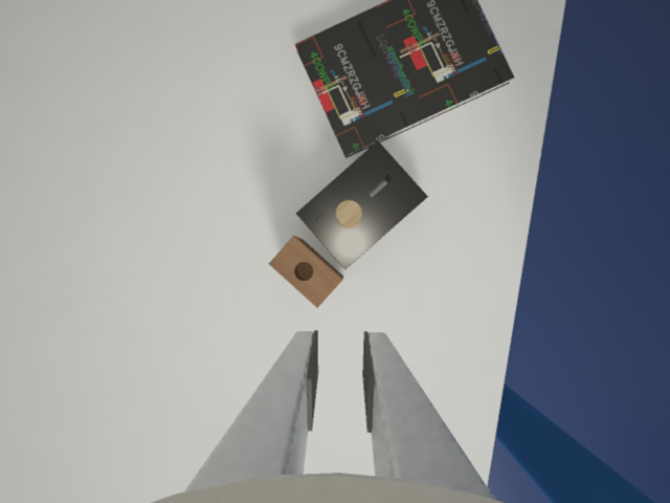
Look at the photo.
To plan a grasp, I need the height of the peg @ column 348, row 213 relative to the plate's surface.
27 mm
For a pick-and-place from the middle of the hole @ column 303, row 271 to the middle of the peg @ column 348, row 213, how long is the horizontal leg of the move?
69 mm
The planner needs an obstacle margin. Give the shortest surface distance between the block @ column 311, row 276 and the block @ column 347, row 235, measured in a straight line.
7 mm
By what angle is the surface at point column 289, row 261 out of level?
1 degree
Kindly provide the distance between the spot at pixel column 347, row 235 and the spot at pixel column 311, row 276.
57 mm
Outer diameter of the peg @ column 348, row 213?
25 mm
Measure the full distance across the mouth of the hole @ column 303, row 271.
18 mm
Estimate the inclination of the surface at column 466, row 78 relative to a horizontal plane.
0 degrees
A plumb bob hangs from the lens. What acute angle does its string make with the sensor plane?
88 degrees
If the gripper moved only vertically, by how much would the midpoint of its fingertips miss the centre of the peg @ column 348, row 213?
69 mm
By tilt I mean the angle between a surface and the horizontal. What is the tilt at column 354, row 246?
0 degrees
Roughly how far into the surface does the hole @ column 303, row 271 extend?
23 mm
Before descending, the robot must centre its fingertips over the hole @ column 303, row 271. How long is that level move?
40 mm
